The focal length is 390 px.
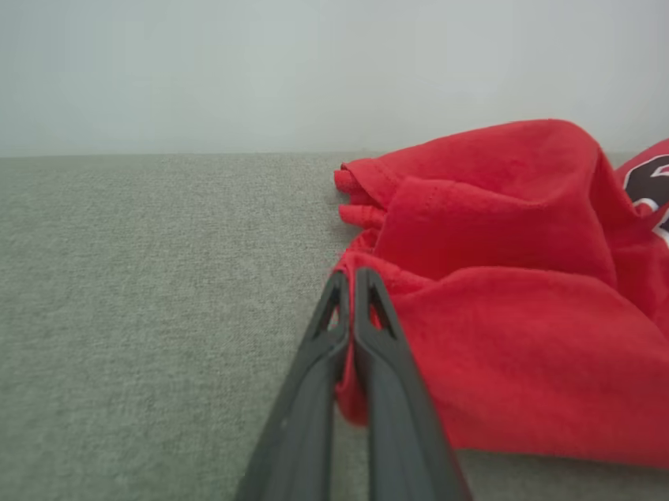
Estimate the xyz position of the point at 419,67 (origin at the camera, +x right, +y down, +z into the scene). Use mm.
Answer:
(97, -211, 441)

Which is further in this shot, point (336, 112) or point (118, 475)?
point (336, 112)

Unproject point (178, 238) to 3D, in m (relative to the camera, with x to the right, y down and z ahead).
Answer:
(-0.079, -0.006, 0.193)

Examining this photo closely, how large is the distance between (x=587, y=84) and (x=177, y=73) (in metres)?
0.504

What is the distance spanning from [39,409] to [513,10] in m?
0.532

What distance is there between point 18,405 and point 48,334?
0.030 metres

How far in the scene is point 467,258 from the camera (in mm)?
144

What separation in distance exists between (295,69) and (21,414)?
0.395 m

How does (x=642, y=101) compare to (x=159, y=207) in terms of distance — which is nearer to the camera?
(x=159, y=207)

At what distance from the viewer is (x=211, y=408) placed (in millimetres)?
123

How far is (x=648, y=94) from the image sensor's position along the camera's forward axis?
20.13 inches

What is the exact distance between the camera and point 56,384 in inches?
4.96

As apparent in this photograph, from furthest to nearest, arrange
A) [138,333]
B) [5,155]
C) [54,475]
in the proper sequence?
[5,155] → [138,333] → [54,475]

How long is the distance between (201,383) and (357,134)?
0.398 metres

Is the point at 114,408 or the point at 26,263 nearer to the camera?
the point at 114,408

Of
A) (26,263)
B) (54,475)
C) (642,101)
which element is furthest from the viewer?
(642,101)

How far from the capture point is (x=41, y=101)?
387 millimetres

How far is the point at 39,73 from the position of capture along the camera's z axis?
374 millimetres

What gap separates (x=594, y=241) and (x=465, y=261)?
0.047 meters

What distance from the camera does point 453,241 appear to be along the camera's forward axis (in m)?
0.143

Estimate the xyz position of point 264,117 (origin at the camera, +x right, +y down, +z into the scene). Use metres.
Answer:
(-0.079, -0.152, 0.441)

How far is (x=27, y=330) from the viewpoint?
143 millimetres

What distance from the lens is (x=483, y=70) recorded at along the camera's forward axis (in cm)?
45.6
